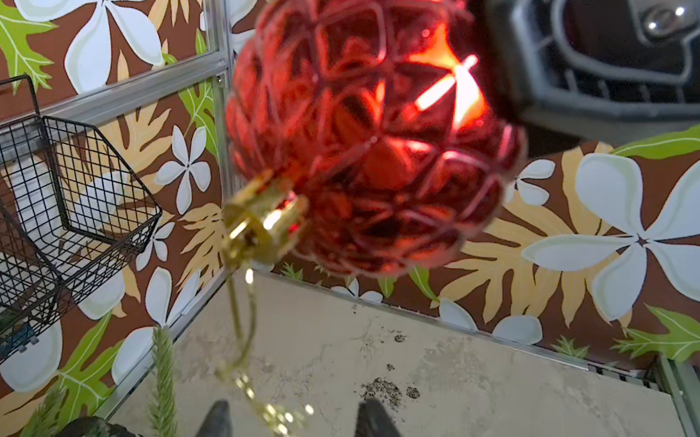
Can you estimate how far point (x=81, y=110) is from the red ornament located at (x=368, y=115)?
506 mm
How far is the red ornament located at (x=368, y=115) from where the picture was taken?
61 mm
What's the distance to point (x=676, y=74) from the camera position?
100 mm
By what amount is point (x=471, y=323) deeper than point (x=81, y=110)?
374 mm
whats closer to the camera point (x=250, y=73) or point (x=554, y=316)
Point (x=250, y=73)
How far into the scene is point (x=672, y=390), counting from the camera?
688 mm
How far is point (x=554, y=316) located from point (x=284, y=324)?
438 mm
